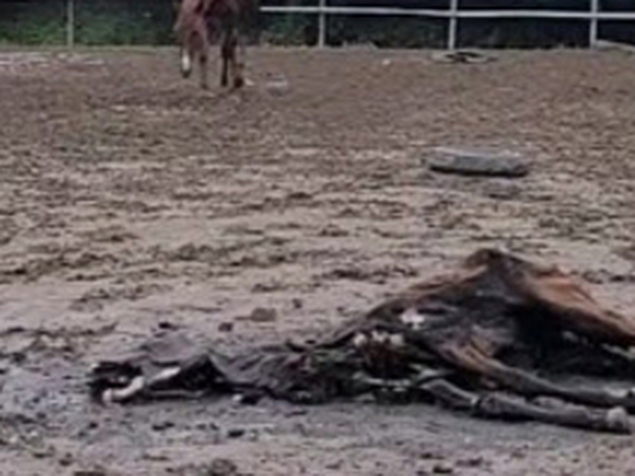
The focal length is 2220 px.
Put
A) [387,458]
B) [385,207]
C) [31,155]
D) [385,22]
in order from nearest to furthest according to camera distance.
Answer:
[387,458] → [385,207] → [31,155] → [385,22]

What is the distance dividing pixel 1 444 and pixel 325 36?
21.3 m

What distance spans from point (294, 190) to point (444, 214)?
112 cm

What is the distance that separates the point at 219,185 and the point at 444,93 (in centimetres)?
670

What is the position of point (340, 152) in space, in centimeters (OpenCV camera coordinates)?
(13, -50, 1306)

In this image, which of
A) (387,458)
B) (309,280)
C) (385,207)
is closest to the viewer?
(387,458)

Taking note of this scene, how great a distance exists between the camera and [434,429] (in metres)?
6.05

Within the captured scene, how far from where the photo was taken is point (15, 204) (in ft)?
34.8

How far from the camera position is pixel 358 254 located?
8953 millimetres

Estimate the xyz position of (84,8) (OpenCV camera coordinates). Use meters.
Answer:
(-3.03, -2.99, 28.68)

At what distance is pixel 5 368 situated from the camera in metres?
6.82

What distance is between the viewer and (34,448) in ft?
18.8

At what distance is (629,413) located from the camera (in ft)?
20.3

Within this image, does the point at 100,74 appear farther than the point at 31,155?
Yes

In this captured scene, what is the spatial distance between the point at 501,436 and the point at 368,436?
1.15ft

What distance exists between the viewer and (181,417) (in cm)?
613

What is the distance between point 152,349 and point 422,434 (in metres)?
1.10

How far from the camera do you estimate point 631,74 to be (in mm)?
20382

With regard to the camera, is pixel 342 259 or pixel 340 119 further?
pixel 340 119

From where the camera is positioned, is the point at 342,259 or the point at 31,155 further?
the point at 31,155

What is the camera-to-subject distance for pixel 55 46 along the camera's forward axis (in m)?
26.3

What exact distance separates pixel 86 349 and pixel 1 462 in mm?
1560

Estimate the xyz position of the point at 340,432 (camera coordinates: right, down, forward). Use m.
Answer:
(0.06, 0.52, 5.99)
